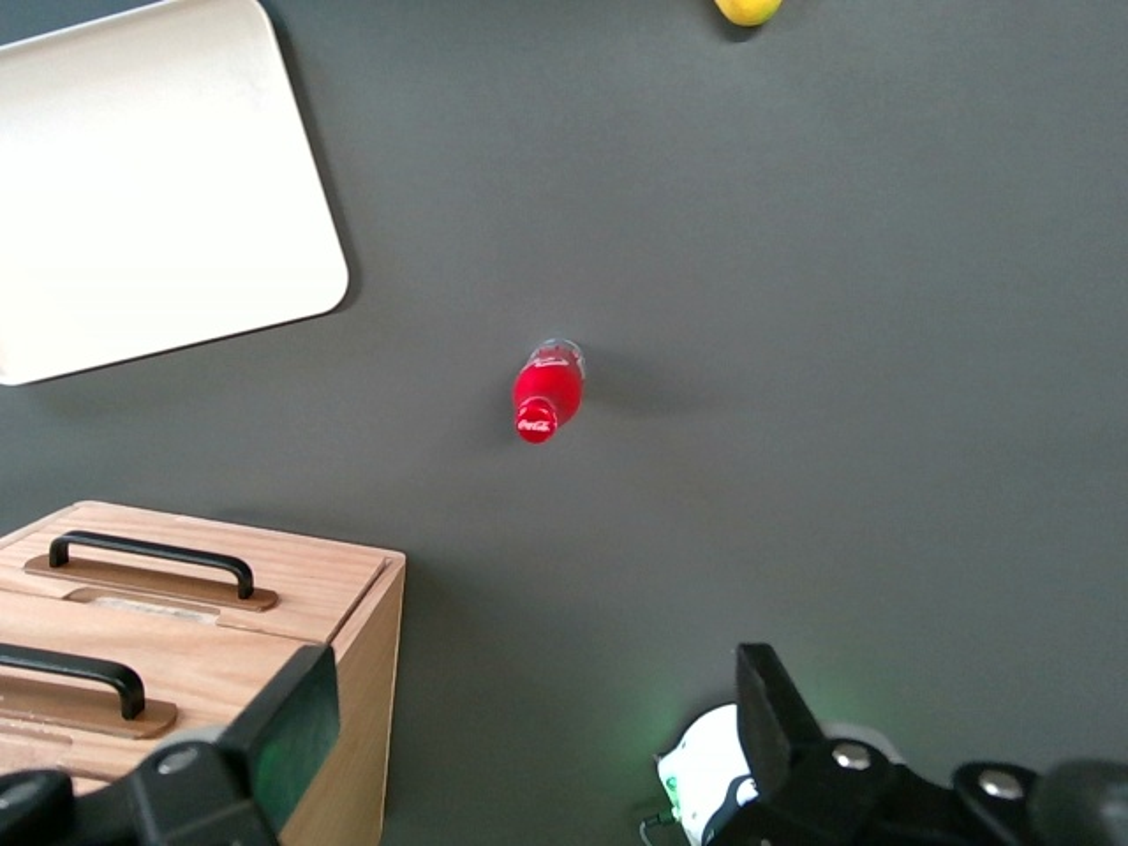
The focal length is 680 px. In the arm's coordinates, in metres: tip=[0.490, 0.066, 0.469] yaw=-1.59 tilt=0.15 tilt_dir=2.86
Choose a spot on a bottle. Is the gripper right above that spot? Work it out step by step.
Bottle: pixel (550, 379)
Where the gripper would land: (582, 341)
Error right in the image ≈ -0.022 m
Error up in the image ≈ -0.011 m
Image right, in the arm's axes = (cos(yaw), sin(yaw)) = (cos(-1.59), sin(-1.59)) = (-0.019, -1.000)
Image up, in the arm's axes = (-sin(yaw), cos(yaw)) = (1.000, -0.019)
Move = error right × image right + error up × image up = -0.022 × (-0.019, -1.000) + (-0.011) × (1.000, -0.019) = (-0.011, 0.022) m
Target = tip + move = (0.490, 0.066) + (-0.011, 0.022) = (0.479, 0.088) m
Distance to move = √((-0.011)² + 0.022²) = 0.025 m
Lined up (within 0.02 m)? 0.025 ≥ 0.02, so no
